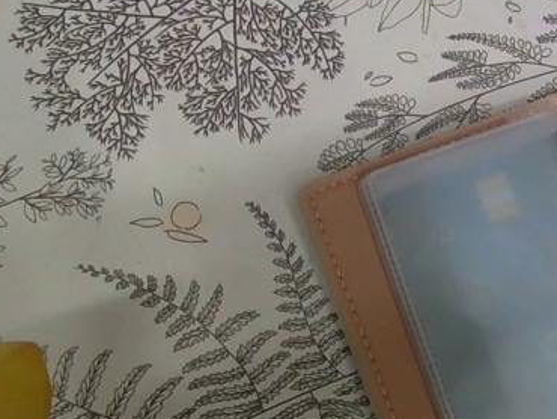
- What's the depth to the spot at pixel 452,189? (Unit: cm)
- ~14.2 centimeters
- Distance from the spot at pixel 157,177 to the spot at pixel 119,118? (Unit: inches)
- ~0.7 inches
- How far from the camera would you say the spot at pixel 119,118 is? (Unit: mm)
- ~153 millimeters
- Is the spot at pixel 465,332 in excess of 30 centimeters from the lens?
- no
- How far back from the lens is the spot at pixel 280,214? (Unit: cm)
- ~15.0 centimeters
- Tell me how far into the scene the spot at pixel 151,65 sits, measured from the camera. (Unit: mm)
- ~154 millimeters
